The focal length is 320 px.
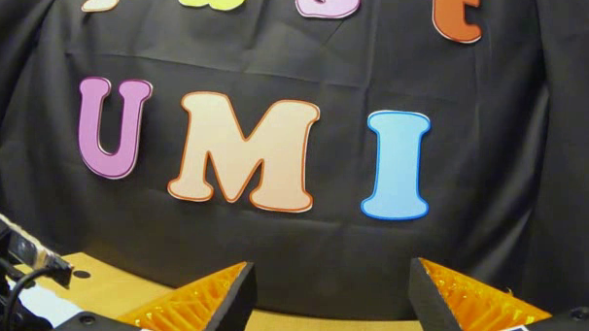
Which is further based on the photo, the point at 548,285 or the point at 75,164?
the point at 75,164

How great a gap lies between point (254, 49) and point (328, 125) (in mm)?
315

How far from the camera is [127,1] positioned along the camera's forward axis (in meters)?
0.81

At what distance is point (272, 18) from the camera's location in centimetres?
80.2

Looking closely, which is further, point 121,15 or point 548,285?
point 121,15

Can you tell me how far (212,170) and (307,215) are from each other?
0.874 feet

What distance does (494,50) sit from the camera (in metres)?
0.74

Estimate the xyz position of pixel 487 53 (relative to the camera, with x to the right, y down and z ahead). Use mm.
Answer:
(576, -371, 741)

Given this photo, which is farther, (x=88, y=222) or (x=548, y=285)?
(x=88, y=222)

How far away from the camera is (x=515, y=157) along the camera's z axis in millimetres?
725

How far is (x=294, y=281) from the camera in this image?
75.5 cm

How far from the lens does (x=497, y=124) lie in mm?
715

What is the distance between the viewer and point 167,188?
759 mm

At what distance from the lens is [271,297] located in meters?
0.76

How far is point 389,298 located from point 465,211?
33.4 cm

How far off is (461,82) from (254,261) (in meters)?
0.78

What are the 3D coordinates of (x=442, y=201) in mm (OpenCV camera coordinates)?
(371, 113, 721)

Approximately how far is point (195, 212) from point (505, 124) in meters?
0.88

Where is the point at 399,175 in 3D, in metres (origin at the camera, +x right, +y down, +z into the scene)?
(0.259, 0.031, 0.736)

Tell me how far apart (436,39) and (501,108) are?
299mm

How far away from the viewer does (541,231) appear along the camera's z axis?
657 mm
